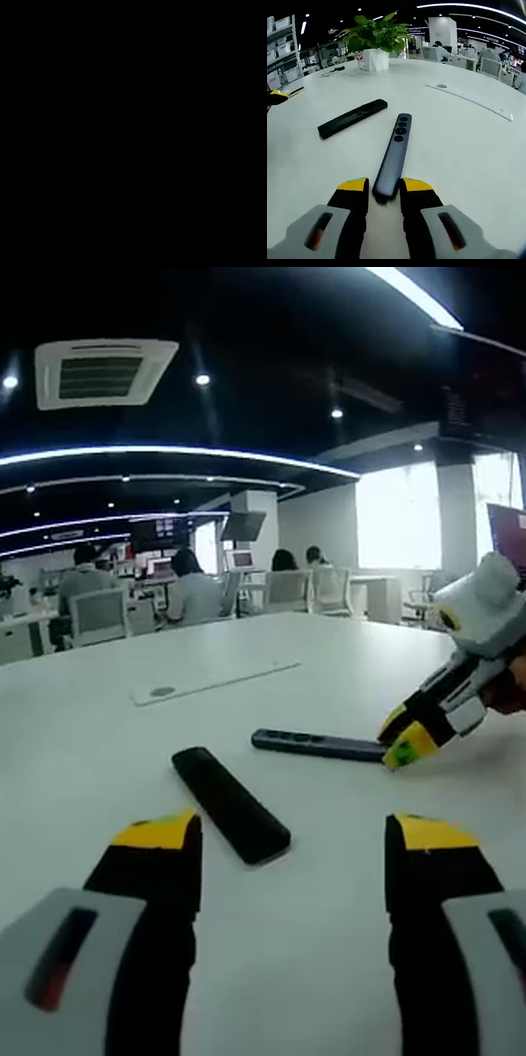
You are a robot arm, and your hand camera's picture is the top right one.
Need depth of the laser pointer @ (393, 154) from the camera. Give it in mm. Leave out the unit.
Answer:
139
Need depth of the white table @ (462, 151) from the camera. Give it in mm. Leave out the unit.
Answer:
141
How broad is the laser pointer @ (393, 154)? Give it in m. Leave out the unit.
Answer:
0.024
